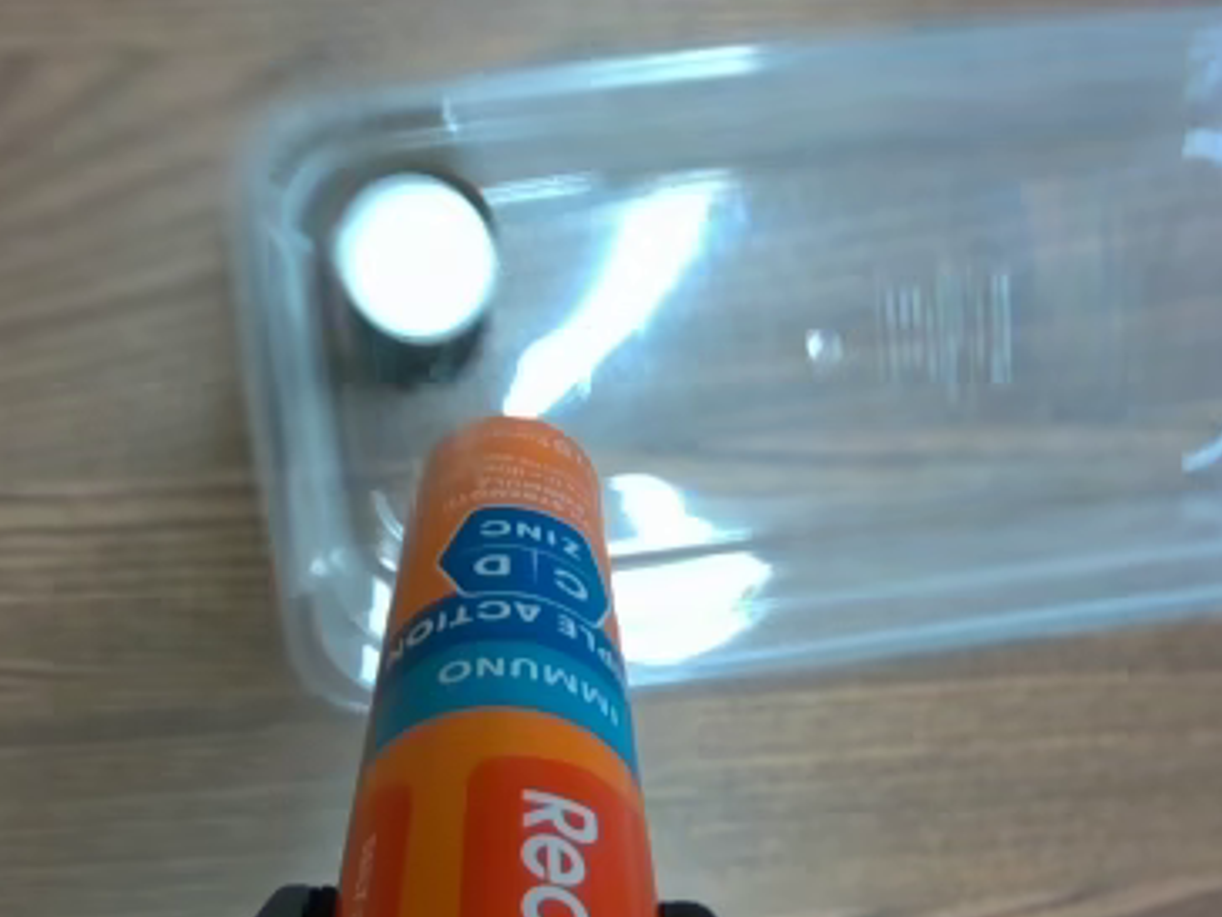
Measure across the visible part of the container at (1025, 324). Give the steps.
Real size ≈ 19.0 cm
Opposite edges: (888, 36), (943, 645)
Size in the image = sqrt((943 - 888)^2 + (645 - 36)^2) = 611 px
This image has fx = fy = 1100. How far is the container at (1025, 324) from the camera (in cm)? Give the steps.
Depth = focal length * real size / size in the image = 1100 * 19.0 / 611 = 34.2 cm
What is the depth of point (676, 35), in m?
0.318
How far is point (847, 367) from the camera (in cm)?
34.0
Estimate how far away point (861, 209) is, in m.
0.331
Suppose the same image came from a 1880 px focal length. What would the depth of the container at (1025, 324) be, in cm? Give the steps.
Depth = focal length * real size / size in the image = 1880 * 19.0 / 611 = 58.5 cm
